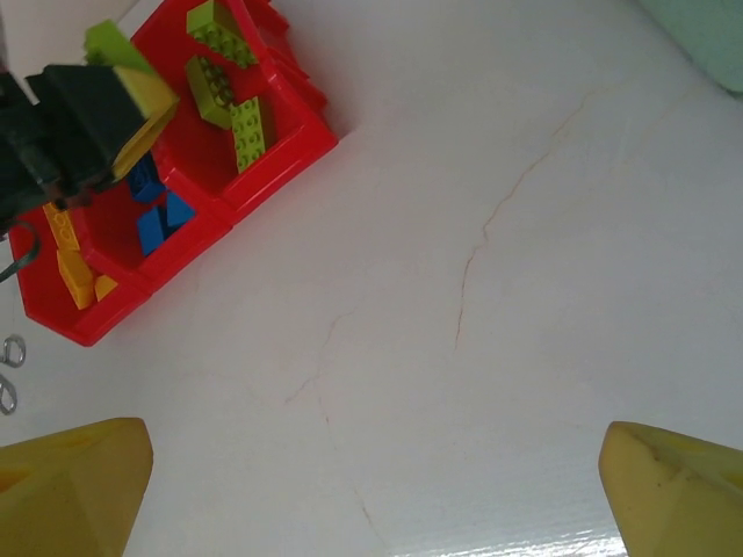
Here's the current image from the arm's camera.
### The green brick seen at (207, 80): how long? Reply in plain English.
Looks like 7.2cm.

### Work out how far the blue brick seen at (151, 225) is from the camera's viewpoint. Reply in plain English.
It's 43.0cm away.

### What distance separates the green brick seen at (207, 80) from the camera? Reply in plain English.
Estimated at 40.8cm.

